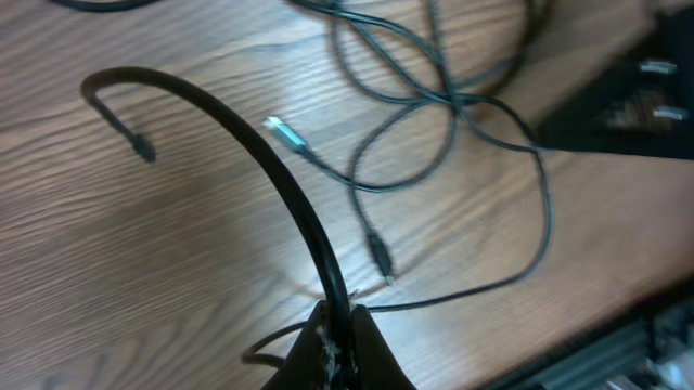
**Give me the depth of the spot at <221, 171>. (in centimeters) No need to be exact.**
That's 24 cm.

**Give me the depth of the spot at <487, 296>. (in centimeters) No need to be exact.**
That's 33 cm.

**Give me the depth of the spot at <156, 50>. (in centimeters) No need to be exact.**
That's 22 cm.

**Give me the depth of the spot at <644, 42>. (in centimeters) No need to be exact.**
That's 15 cm.

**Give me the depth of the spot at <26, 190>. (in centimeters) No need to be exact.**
That's 22 cm.

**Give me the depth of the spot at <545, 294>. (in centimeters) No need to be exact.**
That's 34 cm.

